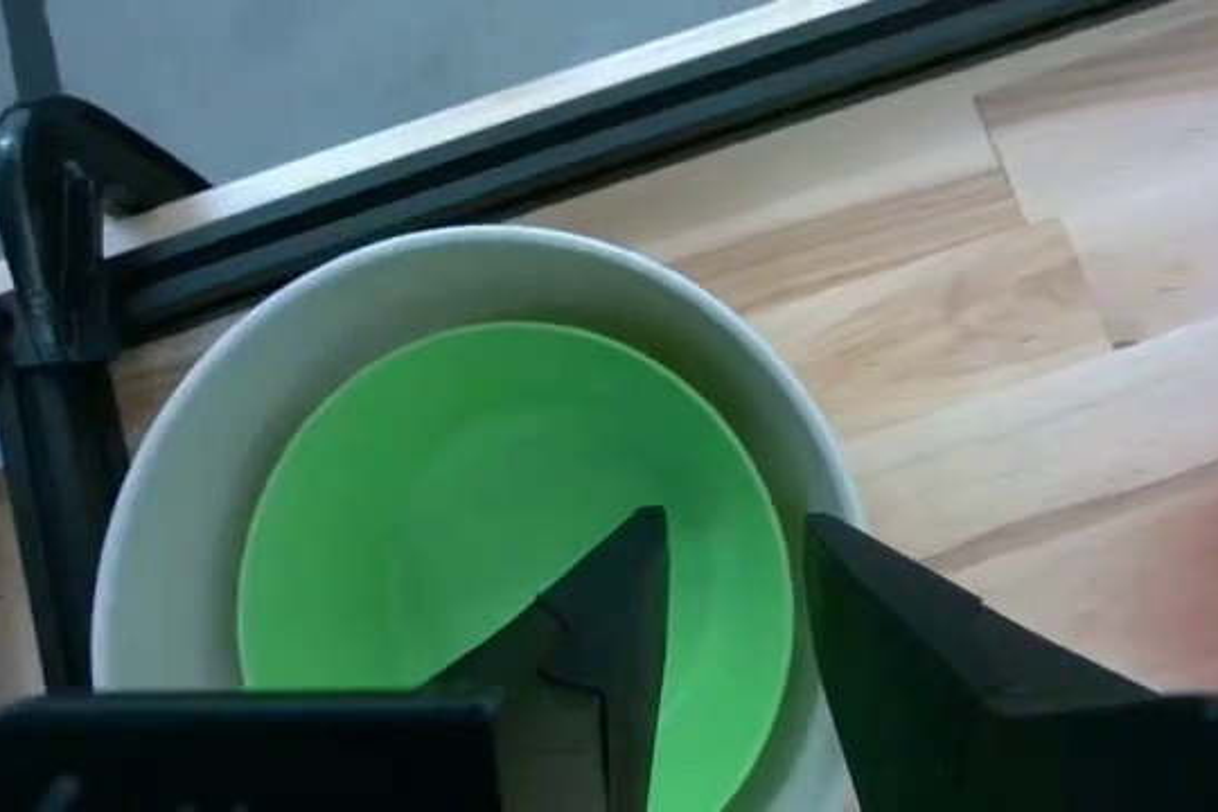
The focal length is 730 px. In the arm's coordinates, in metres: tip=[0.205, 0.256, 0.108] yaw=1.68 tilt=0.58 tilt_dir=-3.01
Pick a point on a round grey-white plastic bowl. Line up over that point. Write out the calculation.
Round grey-white plastic bowl: at (425, 283)
Spot straight below the gripper: (716, 560)
Offset right in the image ≈ -0.062 m
Offset up in the image ≈ 0.056 m
Image right, in the arm's axes = (cos(yaw), sin(yaw)) = (cos(1.68), sin(1.68)) = (-0.109, 0.994)
Image up, in the arm's axes = (-sin(yaw), cos(yaw)) = (-0.994, -0.109)
Move = offset right * image right + offset up * image up = -0.062 * (-0.109, 0.994) + 0.056 * (-0.994, -0.109) = (-0.049, -0.068) m
Target = tip + move = (0.205, 0.256) + (-0.049, -0.068) = (0.156, 0.188) m
Length of the move = sqrt((-0.049)^2 + (-0.068)^2) = 0.084 m
Lined up already (within 0.02 m)? 0.084 >= 0.02, so no
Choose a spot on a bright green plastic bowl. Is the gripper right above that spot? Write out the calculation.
Bright green plastic bowl: at (470, 463)
Spot straight below the gripper: (716, 560)
Offset right in the image ≈ -0.067 m
Offset up in the image ≈ 0.026 m
Image right, in the arm's axes = (cos(yaw), sin(yaw)) = (cos(1.68), sin(1.68)) = (-0.109, 0.994)
Image up, in the arm's axes = (-sin(yaw), cos(yaw)) = (-0.994, -0.109)
Move = offset right * image right + offset up * image up = -0.067 * (-0.109, 0.994) + 0.026 * (-0.994, -0.109) = (-0.019, -0.069) m
Target = tip + move = (0.205, 0.256) + (-0.019, -0.069) = (0.186, 0.187) m
Length of the move = sqrt((-0.019)^2 + (-0.069)^2) = 0.072 m
Lined up (within 0.02 m)? 0.072 >= 0.02, so no
